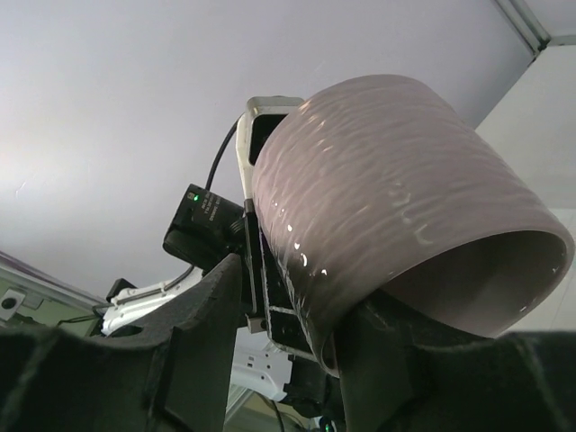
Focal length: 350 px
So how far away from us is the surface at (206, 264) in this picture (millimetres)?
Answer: Depth: 306 mm.
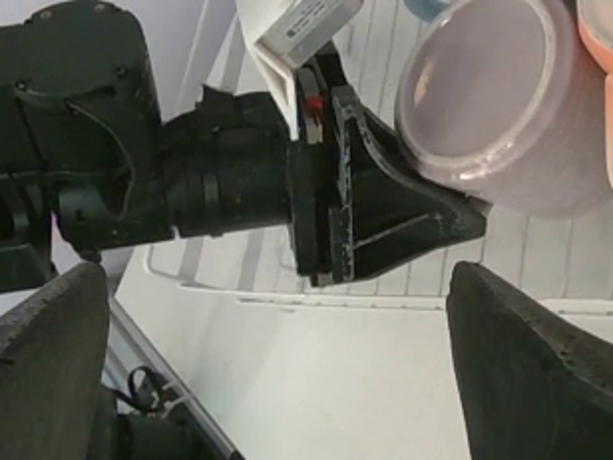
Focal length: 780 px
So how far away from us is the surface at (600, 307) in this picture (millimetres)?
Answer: Depth: 422 mm.
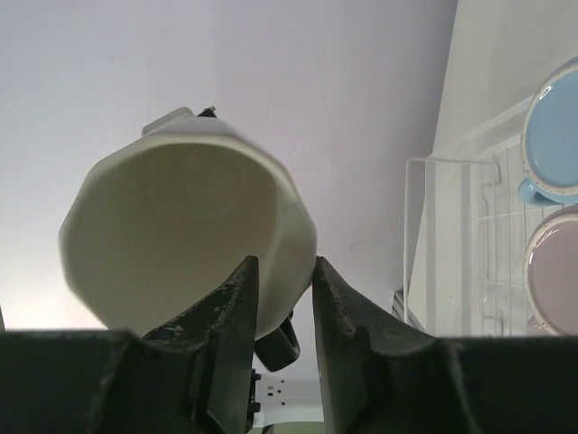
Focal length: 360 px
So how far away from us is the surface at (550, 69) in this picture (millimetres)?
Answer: Depth: 429 mm.
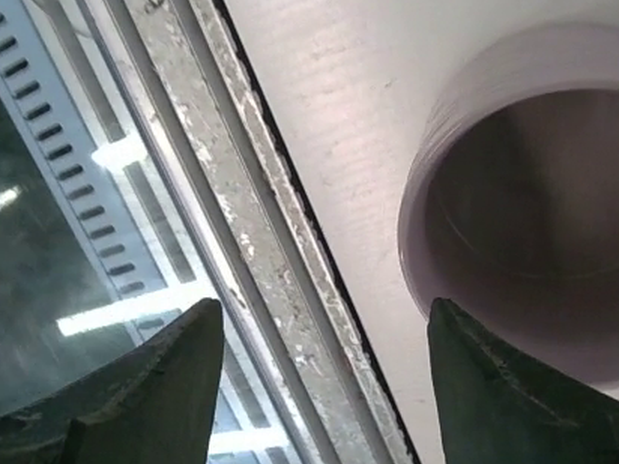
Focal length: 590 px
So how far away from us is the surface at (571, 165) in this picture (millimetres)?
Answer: Depth: 216 mm.
